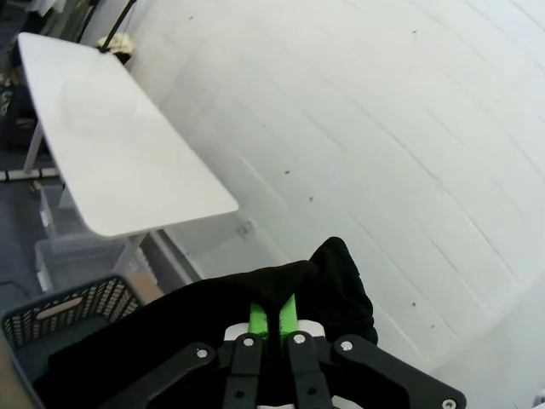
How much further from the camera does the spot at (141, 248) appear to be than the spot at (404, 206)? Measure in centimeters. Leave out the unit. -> 49
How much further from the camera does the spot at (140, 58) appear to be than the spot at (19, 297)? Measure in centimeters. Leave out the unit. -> 91
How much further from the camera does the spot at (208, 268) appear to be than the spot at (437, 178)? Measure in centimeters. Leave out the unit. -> 64
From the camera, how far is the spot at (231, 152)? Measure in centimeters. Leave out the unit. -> 165
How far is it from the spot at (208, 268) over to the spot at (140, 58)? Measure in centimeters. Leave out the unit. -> 156
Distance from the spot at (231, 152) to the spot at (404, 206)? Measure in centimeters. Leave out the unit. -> 93
